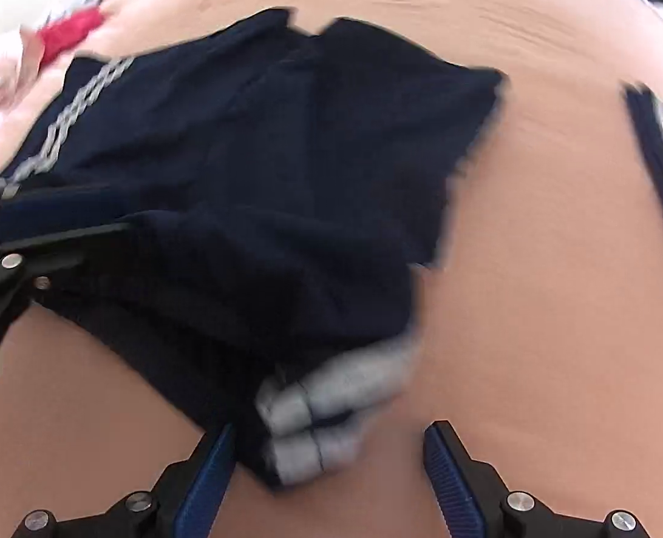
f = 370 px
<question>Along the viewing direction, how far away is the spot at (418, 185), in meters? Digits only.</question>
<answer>0.162</answer>
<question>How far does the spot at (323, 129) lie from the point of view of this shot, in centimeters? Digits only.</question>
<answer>18.6</answer>
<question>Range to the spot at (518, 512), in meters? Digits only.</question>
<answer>0.063</answer>
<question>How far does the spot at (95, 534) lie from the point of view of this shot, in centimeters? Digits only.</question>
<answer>5.6</answer>
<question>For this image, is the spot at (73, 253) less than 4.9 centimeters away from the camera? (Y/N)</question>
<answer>N</answer>
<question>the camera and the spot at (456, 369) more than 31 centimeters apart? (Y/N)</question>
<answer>N</answer>
